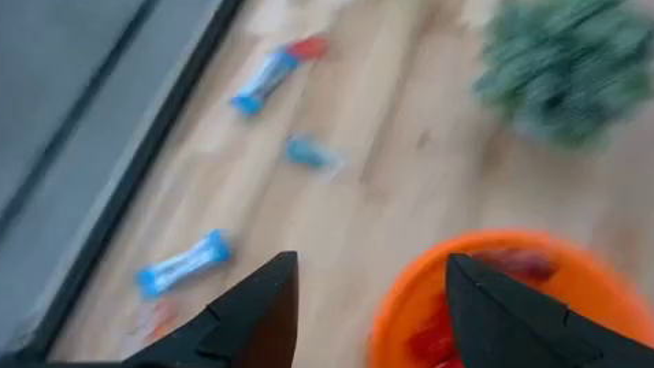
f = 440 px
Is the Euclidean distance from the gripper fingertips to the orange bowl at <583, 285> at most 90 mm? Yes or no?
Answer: no
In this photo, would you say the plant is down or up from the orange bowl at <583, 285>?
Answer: up
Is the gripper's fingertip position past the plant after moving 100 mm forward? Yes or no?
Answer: no
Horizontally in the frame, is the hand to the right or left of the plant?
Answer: left
